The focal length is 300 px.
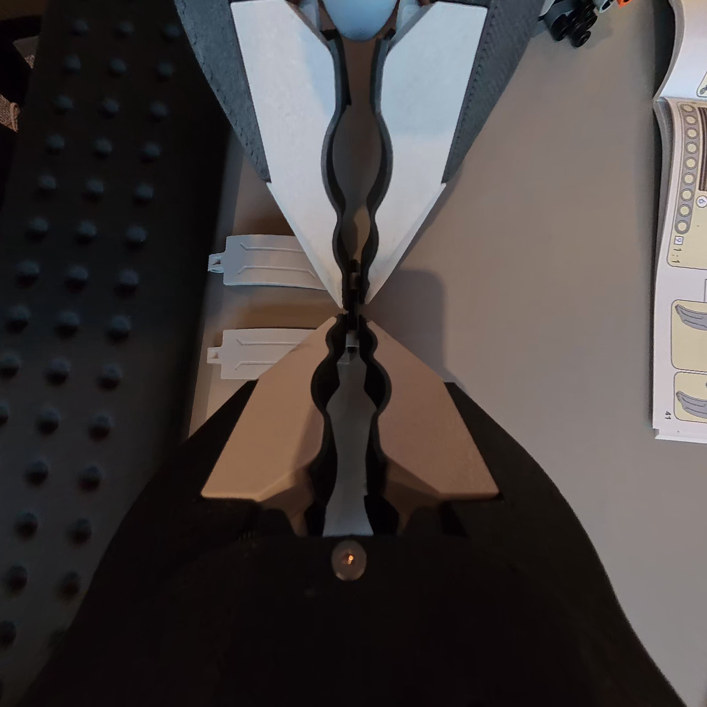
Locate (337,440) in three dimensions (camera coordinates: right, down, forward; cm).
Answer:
(-0.8, 4.4, 15.1)

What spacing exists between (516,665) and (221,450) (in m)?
0.067

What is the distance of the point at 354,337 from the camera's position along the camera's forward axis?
0.485 ft

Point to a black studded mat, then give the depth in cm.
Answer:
[76, 267], 13.8 cm

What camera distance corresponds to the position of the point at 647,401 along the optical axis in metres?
0.152

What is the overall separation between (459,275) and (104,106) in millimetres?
197

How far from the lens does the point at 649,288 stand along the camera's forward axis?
15.7 centimetres

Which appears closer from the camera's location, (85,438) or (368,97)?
(85,438)

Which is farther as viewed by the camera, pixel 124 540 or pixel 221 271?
pixel 221 271

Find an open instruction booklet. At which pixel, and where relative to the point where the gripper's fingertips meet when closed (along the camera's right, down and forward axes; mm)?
(685, 267), offset (175, -32, 2)

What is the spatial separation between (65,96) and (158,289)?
0.360ft

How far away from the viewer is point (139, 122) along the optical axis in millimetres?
145

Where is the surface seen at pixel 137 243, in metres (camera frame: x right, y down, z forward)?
(-0.102, -0.052, 0.140)

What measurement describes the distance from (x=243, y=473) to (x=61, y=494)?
0.397 ft

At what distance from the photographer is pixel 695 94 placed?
16.4cm

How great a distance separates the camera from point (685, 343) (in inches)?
6.02

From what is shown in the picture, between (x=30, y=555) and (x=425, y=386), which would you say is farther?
(x=30, y=555)

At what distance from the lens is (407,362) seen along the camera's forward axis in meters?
0.105

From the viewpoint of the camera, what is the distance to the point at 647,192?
0.533 feet

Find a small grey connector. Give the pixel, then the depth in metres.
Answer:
[351, 344], 0.147 metres
